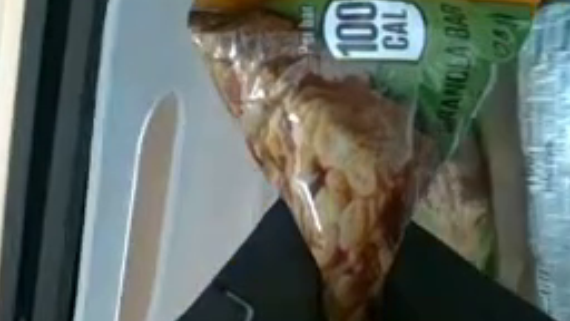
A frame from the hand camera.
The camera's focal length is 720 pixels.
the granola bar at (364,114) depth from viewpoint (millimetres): 78
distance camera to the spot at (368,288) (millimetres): 79
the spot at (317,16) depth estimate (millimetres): 83
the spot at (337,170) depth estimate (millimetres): 77
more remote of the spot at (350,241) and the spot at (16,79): spot at (16,79)
